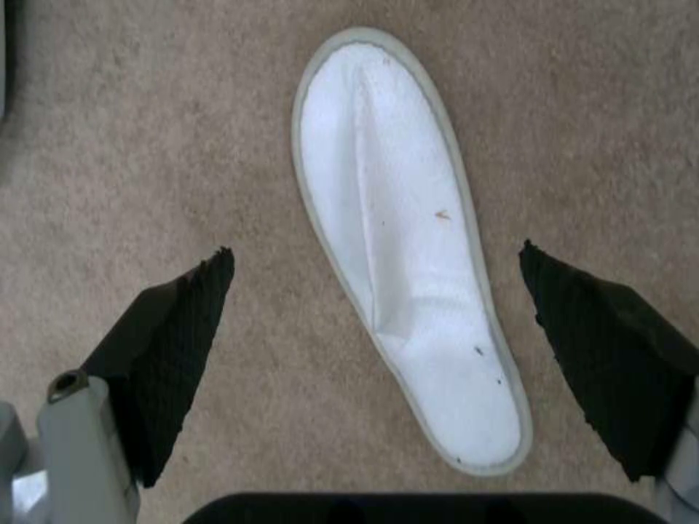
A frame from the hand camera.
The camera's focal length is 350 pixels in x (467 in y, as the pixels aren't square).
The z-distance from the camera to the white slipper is 21 cm.
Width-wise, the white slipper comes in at 10 cm.
